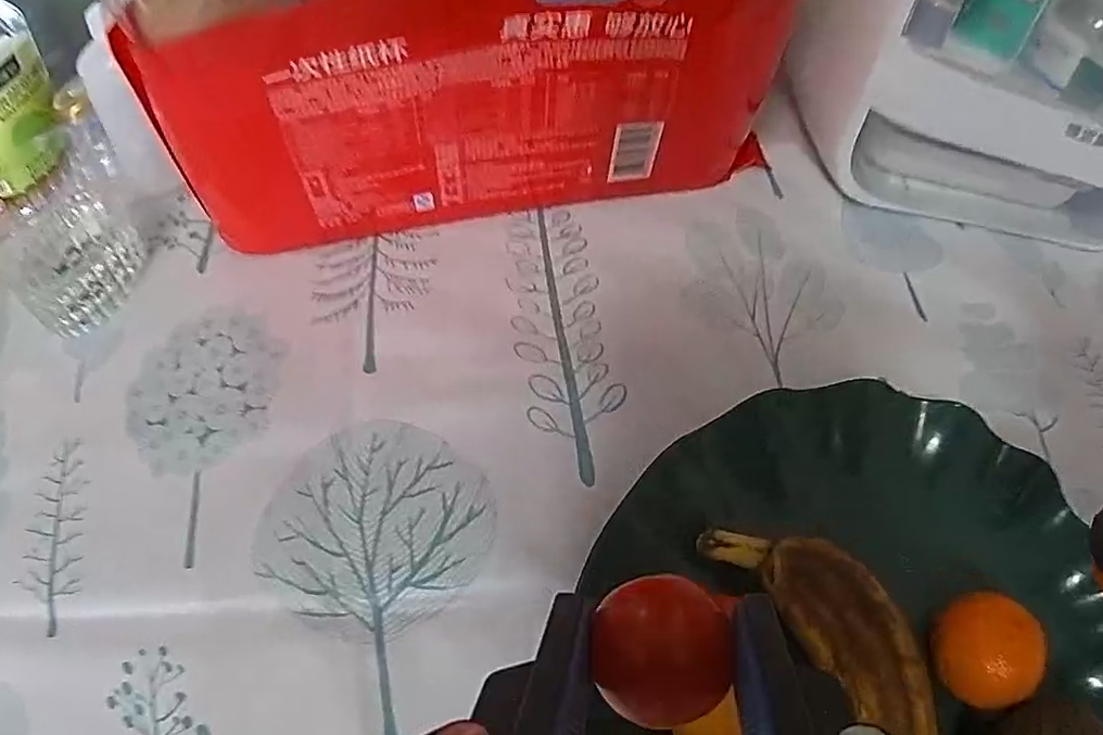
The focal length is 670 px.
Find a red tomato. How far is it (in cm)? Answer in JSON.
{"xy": [663, 640], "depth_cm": 11.3}
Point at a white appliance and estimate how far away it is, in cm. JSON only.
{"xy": [1037, 22], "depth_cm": 25.4}
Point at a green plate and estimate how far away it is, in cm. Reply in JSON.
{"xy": [911, 482], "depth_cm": 26.3}
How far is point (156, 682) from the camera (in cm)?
19.7
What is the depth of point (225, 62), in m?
0.172
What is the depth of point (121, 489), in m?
0.227
